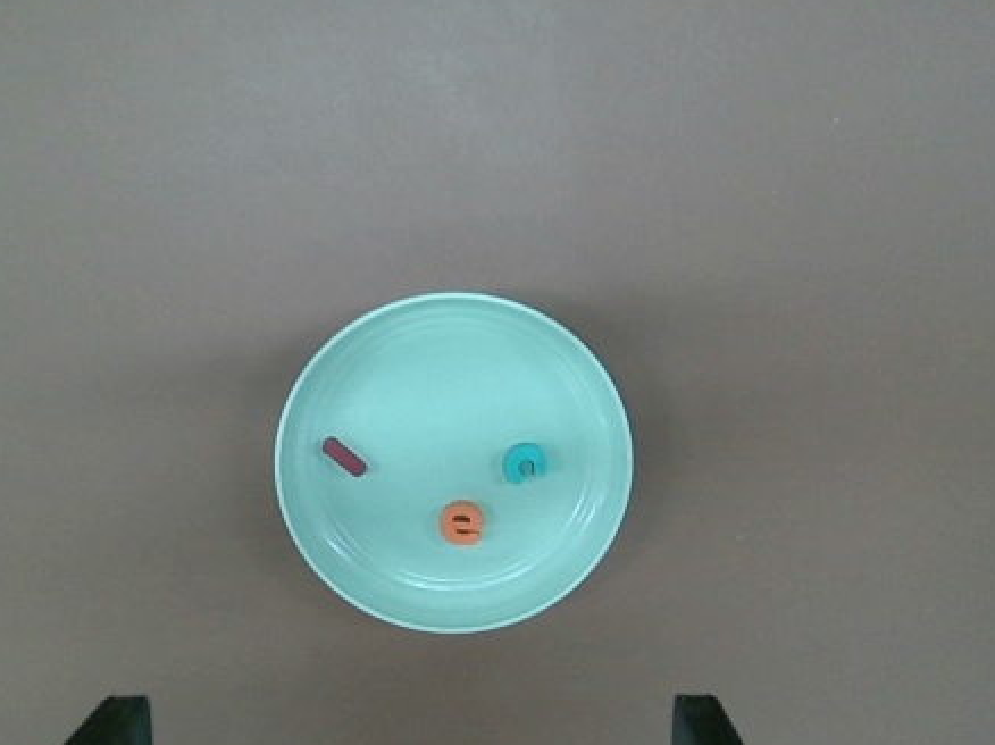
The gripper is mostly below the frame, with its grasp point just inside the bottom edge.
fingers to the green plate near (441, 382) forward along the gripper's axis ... 13in
